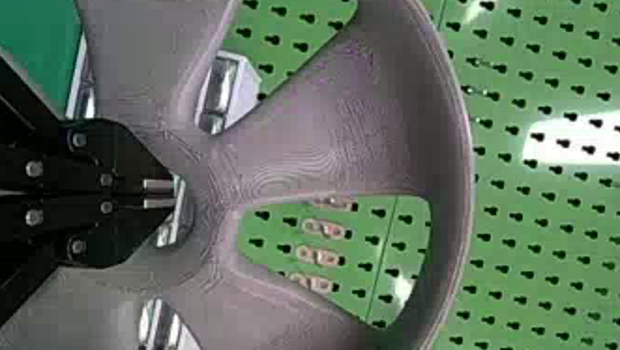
[request] Depth reading at the spot at column 72, row 64?
[reply] Approx. 56.1 centimetres
[request] Depth reading at the spot at column 602, row 189?
[reply] Approx. 70.6 centimetres
[request] Depth reading at the spot at column 521, row 242?
[reply] Approx. 71.2 centimetres
[request] Depth reading at the spot at column 551, row 294?
[reply] Approx. 71.4 centimetres
[request] Depth reading at the spot at column 512, row 253?
[reply] Approx. 71.3 centimetres
[request] Depth reading at the spot at column 540, row 242?
[reply] Approx. 71.1 centimetres
[request] what is distance of the spot at column 471, row 98 to the camera
[reply] Approx. 70.1 centimetres
[request] Straight-line distance, the spot at column 540, row 242 to the spot at column 521, row 242?
[reply] Approx. 3.6 centimetres
